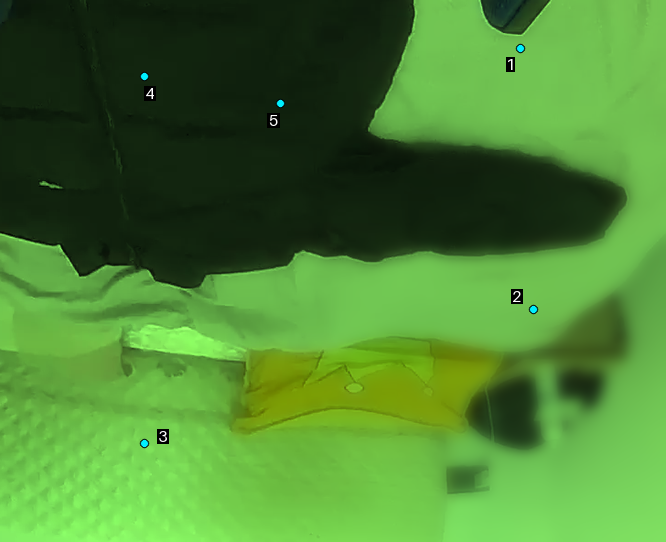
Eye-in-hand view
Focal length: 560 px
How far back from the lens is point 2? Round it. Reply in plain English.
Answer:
Approximately 1.1 m.
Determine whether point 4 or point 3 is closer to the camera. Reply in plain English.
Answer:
Looks like point 4.
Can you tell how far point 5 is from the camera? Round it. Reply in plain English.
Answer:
Maybe 0.6 m.
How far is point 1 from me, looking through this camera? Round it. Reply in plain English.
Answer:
Point 1 sits about 0.6 m away.
